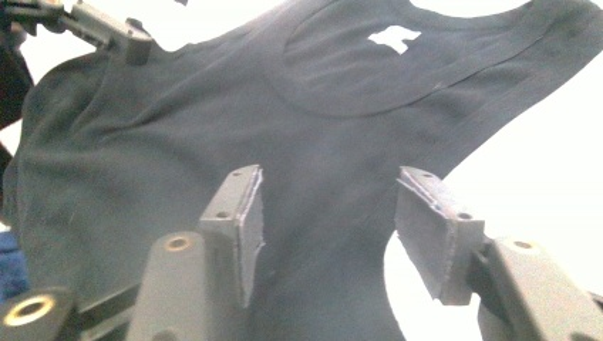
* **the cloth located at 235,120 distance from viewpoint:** 20.0 cm
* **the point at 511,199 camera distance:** 14.4 cm
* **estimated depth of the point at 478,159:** 15.8 cm
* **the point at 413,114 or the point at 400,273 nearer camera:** The point at 400,273
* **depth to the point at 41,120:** 23.0 cm
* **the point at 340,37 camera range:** 23.1 cm
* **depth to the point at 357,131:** 17.9 cm
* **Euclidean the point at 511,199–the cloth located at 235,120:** 15.9 cm
